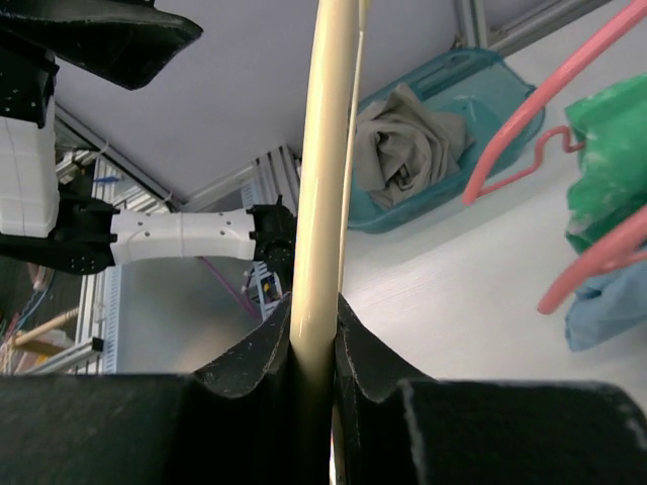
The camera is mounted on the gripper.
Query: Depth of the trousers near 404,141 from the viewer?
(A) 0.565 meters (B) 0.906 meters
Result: A
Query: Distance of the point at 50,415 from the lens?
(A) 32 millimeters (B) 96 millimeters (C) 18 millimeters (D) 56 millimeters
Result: A
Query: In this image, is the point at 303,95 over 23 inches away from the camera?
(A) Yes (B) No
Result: A
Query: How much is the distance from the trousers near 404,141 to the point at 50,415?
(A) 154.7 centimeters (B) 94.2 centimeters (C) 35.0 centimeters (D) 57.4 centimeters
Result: D
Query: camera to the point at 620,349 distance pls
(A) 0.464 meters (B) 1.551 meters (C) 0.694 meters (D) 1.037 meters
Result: A
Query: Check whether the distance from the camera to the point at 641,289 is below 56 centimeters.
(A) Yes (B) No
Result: A
